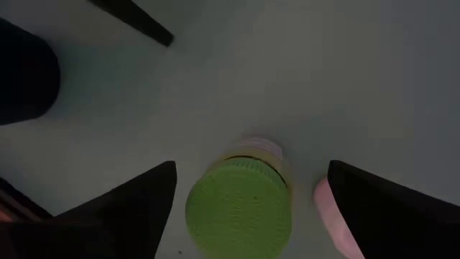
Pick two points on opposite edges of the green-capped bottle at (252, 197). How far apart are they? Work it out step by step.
Real size ≈ 4.0 cm
Opposite edges: (187, 197), (291, 197)
Size in pixels = 291 - 187 = 104 px
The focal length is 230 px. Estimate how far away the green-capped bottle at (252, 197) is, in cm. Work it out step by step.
Depth = focal length × real size / size in pixels = 230 × 4.0 / 104 = 8.8 cm
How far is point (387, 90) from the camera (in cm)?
15.6
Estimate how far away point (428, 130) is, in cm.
15.3
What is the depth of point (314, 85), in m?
0.164
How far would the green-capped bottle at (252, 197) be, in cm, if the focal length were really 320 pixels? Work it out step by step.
Depth = focal length × real size / size in pixels = 320 × 4.0 / 104 = 12.3 cm
